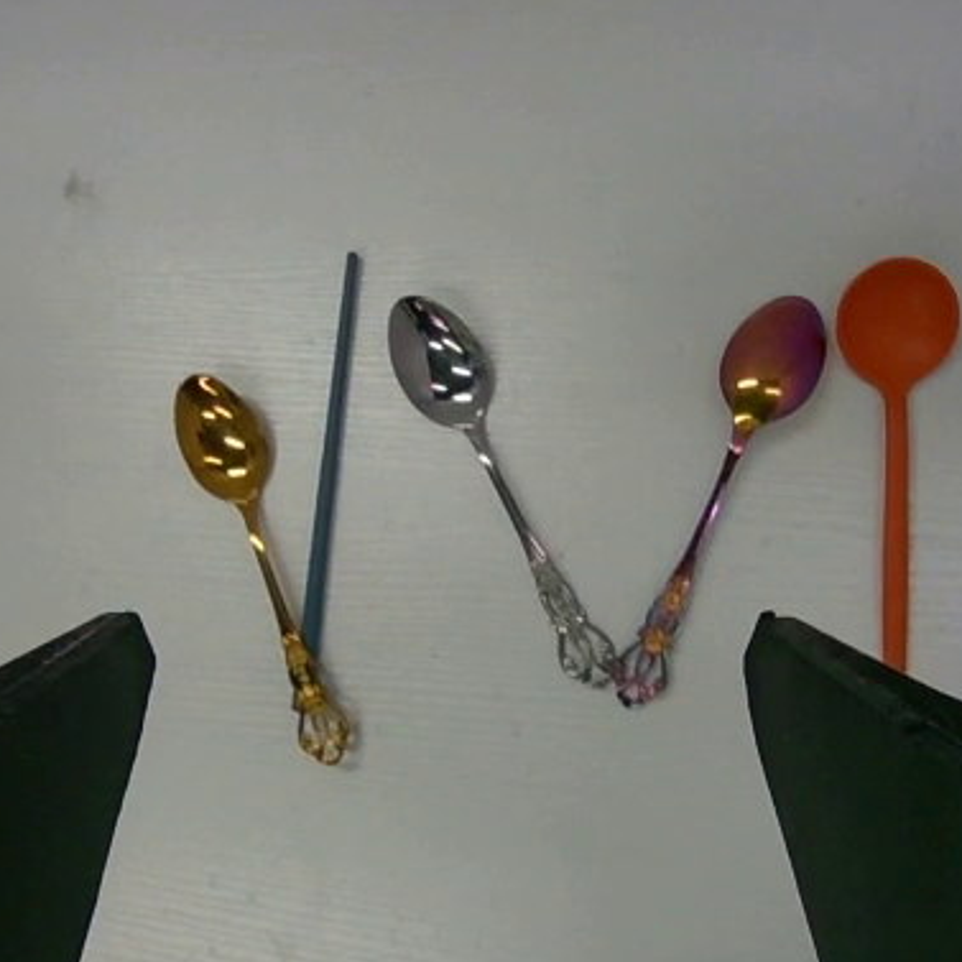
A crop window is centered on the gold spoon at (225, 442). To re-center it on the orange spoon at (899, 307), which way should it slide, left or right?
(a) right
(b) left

a

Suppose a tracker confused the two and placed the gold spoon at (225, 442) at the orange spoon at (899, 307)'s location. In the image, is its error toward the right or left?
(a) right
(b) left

a

